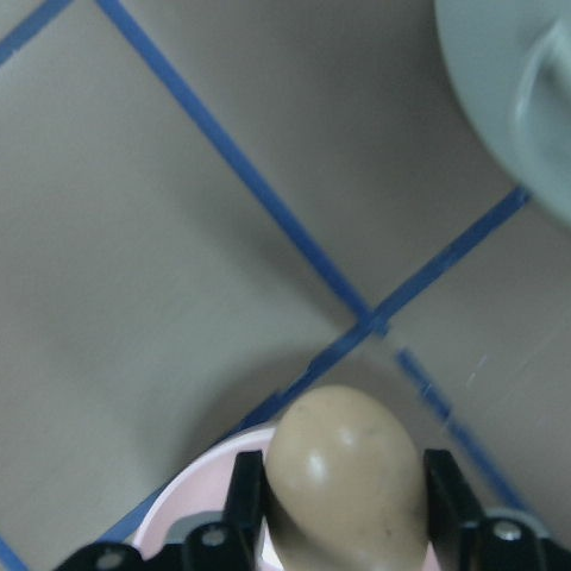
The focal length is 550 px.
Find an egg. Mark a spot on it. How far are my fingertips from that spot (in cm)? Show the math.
Where the fingertips would meet: at (342, 485), depth ≈ 16.0 cm
Egg: at (345, 464), depth ≈ 13.6 cm
Forward = object depth − fingertip depth = 13.6 − 16.0 = -2.4 cm
Right of the fingertips ≈ -0.1 cm
Down from the fingertips ≈ -1.4 cm
Distance = √(forward² + right² + down²) = √((-2.4)² + (-0.1)² + (-1.4)²) = 2.8 cm
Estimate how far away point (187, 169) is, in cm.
29.6
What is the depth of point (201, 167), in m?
0.30
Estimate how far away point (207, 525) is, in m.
0.12
